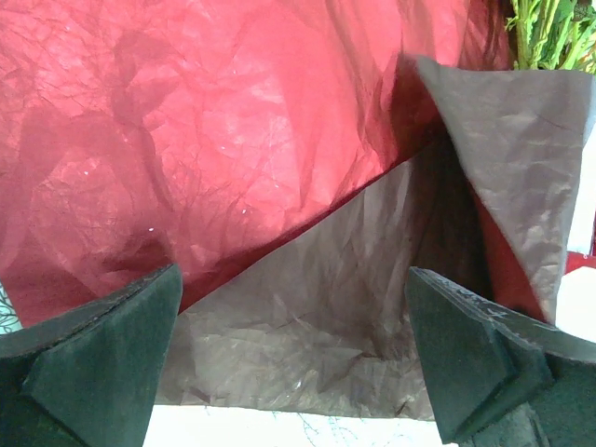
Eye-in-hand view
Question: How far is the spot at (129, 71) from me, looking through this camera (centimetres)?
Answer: 13.6 cm from the camera.

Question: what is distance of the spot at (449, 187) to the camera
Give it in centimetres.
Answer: The spot at (449, 187) sits about 26.0 cm away.

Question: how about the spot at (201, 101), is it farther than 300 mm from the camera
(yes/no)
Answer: No.

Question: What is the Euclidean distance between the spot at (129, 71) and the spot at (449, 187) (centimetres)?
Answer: Roughly 20.1 cm in a straight line.

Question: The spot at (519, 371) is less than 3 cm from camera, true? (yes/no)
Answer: No.

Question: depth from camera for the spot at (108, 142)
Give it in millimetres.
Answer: It's roughly 133 mm from the lens.

